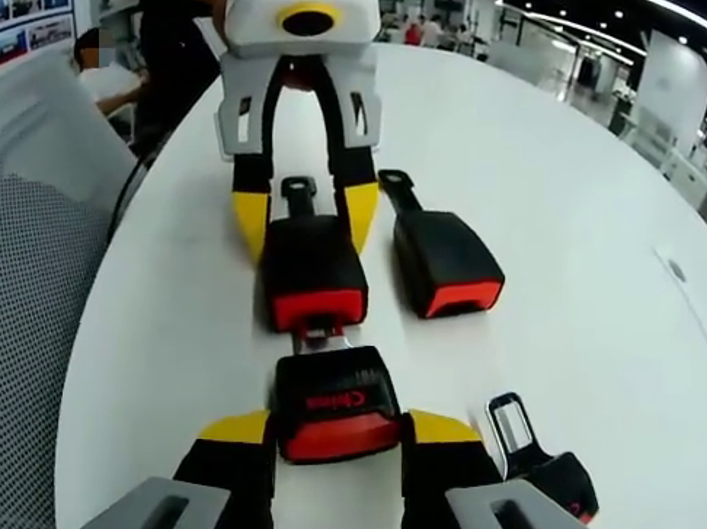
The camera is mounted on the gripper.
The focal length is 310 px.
Looking through the camera, the spot at column 489, row 130 is about 16.4 inches away.
Of the spot at column 202, row 98 and the spot at column 240, row 45, the shallower in depth is the spot at column 240, row 45.
Relative to the camera, the spot at column 166, row 225 sits at a depth of 8.5 inches.
